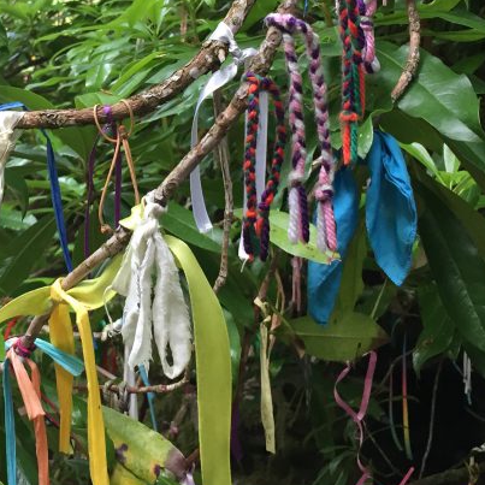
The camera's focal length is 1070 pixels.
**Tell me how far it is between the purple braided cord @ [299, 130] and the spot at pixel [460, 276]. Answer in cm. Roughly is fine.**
Around 37 centimetres

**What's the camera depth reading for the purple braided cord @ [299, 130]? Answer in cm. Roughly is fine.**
Around 73 centimetres

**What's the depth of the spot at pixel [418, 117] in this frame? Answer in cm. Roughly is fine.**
Around 93 centimetres

